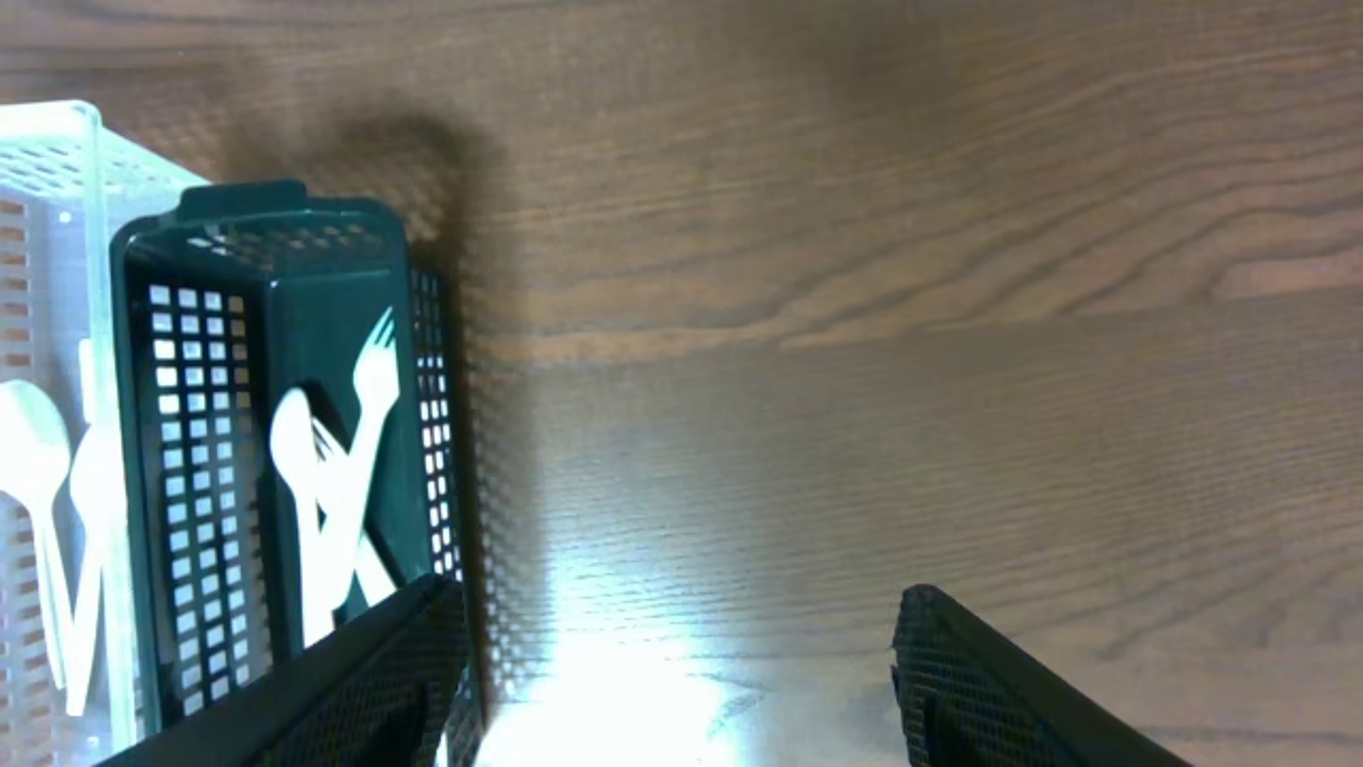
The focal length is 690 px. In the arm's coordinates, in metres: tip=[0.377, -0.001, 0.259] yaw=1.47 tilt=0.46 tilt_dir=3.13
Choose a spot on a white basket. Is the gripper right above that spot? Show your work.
White basket: at (54, 258)
Spot straight below the gripper: (698, 460)
Gap right in the picture ≈ -0.347 m
Gap up in the picture ≈ 0.105 m
Picture right, in the arm's axes = (cos(yaw), sin(yaw)) = (cos(1.47), sin(1.47)) = (0.101, 0.995)
Picture up, in the arm's axes = (-sin(yaw), cos(yaw)) = (-0.995, 0.101)
Move = gap right × picture right + gap up × picture up = -0.347 × (0.101, 0.995) + 0.105 × (-0.995, 0.101) = (-0.140, -0.335) m
Goal = tip + move = (0.377, -0.001) + (-0.140, -0.335) = (0.237, -0.336) m
Length of the move = √((-0.140)² + (-0.335)²) = 0.363 m
Lined up (within 0.02 m)? 0.363 ≥ 0.02, so no
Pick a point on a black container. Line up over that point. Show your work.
Black container: at (258, 278)
Spot straight below the gripper: (698, 460)
Gap right in the picture ≈ -0.229 m
Gap up in the picture ≈ 0.093 m
Picture right, in the arm's axes = (cos(yaw), sin(yaw)) = (cos(1.47), sin(1.47)) = (0.101, 0.995)
Picture up, in the arm's axes = (-sin(yaw), cos(yaw)) = (-0.995, 0.101)
Move = gap right × picture right + gap up × picture up = -0.229 × (0.101, 0.995) + 0.093 × (-0.995, 0.101) = (-0.116, -0.218) m
Goal = tip + move = (0.377, -0.001) + (-0.116, -0.218) = (0.261, -0.219) m
Length of the move = √((-0.116)² + (-0.218)²) = 0.247 m
Lined up before the move (within 0.02 m)? 0.247 ≥ 0.02, so no
